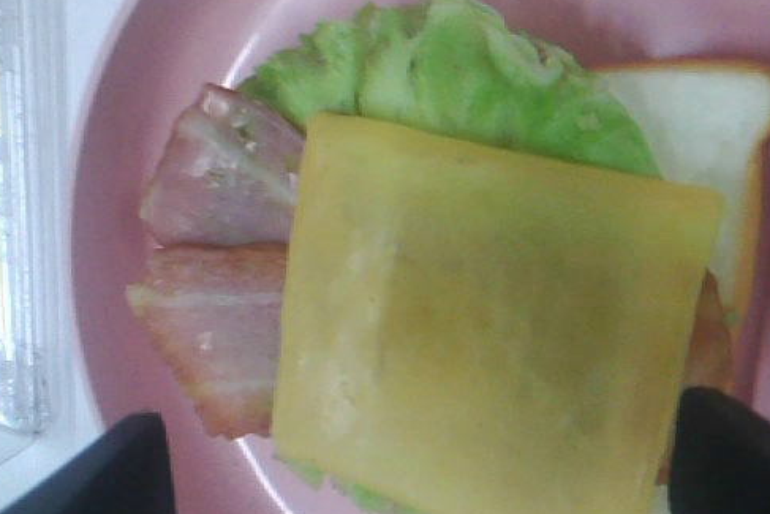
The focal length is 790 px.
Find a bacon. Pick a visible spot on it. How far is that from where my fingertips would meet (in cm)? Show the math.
Where the fingertips would meet: at (406, 458), depth ≈ 12.0 cm
Bacon: at (207, 301), depth ≈ 18.5 cm
Ahead = object depth - fingertip depth = 18.5 - 12.0 = 6.5 cm
Right of the fingertips ≈ -4.6 cm
Down from the fingertips ≈ -2.0 cm
Straight-line distance = √(ahead² + right² + down²) = √(6.5² + (-4.6)² + (-2.0)²) = 8.2 cm
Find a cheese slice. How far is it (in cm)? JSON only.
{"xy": [489, 301], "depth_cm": 15.4}
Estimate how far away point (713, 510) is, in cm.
10.6
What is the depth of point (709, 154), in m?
0.141
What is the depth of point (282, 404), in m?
0.181
